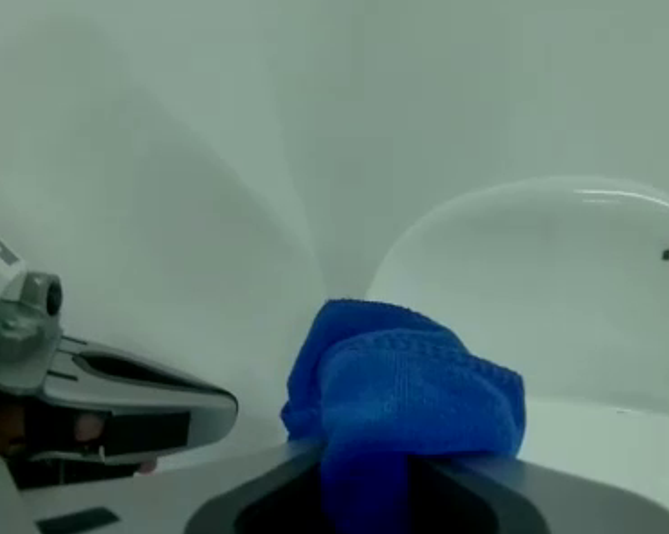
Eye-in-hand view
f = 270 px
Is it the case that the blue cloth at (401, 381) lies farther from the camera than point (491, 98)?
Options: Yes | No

No

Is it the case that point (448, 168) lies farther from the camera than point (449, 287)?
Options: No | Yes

Yes

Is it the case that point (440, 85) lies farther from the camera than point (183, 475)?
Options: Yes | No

Yes

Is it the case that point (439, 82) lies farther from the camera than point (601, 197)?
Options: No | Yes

Yes

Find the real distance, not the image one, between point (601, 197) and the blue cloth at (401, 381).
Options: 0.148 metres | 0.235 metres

0.235 metres

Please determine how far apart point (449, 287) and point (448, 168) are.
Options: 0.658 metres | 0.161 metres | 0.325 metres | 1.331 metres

0.325 metres

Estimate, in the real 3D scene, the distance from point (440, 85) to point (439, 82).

0.007 metres.

